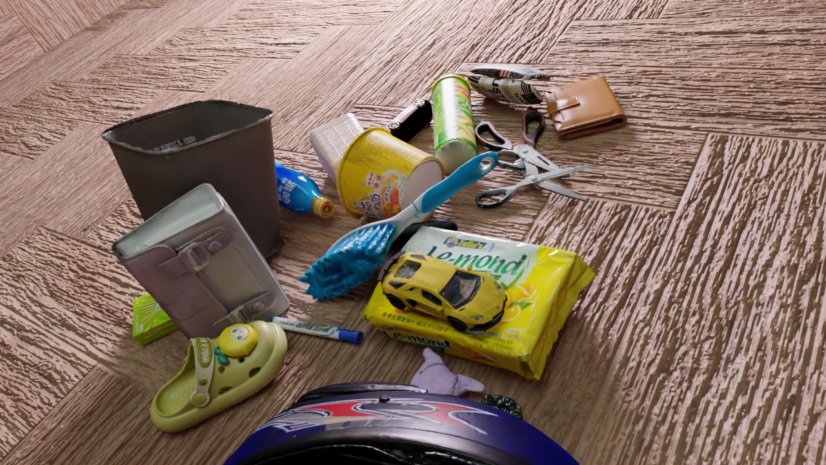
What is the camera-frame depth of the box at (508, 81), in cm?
101.5
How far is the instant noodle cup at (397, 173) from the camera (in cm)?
87.0
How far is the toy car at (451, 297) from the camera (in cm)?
65.4
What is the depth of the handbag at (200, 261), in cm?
77.7
